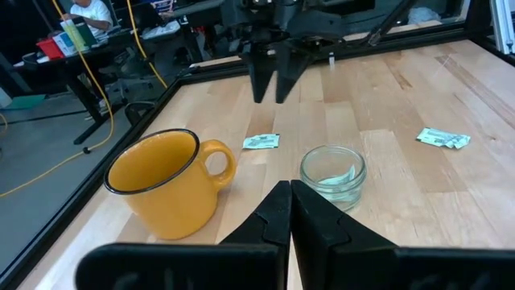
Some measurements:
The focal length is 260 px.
Query: The cup located at [333, 167] is how far from the camera, in cm?
Result: I'd estimate 32.6 centimeters.
Query: Do you know how wide the yellow mug is, in cm?
Result: Roughly 11.9 centimeters.
